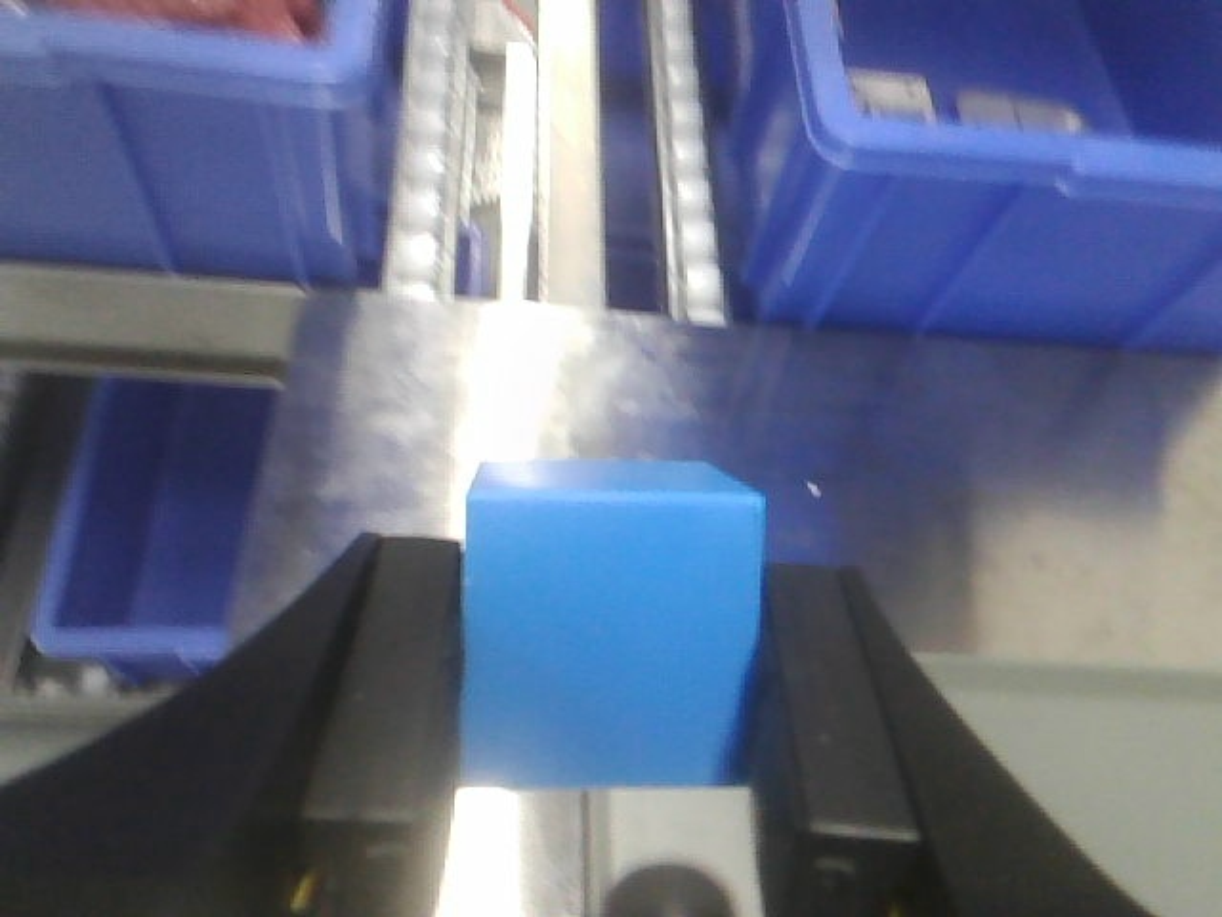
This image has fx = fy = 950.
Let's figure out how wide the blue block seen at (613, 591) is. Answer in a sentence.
I'd say 1.3 inches.
